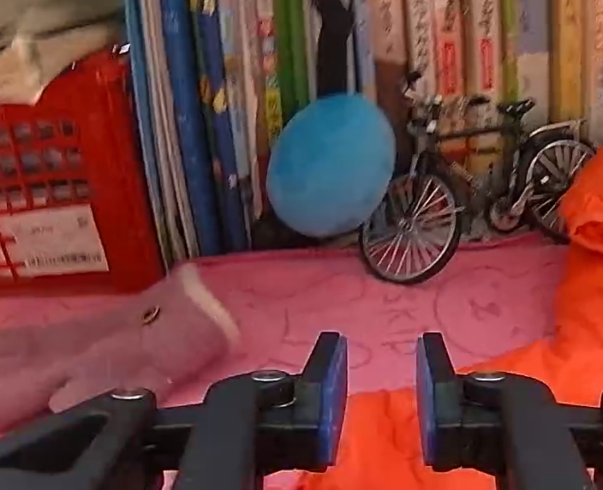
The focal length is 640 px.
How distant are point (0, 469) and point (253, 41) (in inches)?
11.48

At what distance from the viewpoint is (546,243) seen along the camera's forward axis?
0.353 meters

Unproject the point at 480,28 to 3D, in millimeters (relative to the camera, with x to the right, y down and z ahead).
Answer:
(101, -124, 343)

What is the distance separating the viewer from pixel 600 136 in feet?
1.224

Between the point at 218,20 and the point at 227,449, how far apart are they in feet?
0.909

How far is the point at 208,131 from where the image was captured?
0.356 metres

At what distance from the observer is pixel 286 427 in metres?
0.099

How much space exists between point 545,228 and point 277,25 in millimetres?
192

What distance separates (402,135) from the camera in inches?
14.38

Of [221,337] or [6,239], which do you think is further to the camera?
[6,239]

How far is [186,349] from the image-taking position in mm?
286

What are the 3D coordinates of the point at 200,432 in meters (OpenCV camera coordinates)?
(-0.015, 0.026, 0.088)

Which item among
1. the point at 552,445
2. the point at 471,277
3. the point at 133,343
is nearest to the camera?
the point at 552,445

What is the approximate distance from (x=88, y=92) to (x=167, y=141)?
5.5 cm

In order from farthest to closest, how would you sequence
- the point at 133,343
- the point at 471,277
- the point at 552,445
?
the point at 471,277 > the point at 133,343 > the point at 552,445

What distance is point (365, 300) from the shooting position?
33.4 cm

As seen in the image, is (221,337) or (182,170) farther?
(182,170)

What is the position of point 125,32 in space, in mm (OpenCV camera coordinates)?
(-98, -112, 324)

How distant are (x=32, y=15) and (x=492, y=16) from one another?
25.4cm

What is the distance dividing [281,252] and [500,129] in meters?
0.147

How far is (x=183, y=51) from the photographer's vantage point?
1.078ft

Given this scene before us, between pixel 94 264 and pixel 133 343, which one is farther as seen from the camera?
pixel 94 264

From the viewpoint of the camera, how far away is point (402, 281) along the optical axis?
337 mm
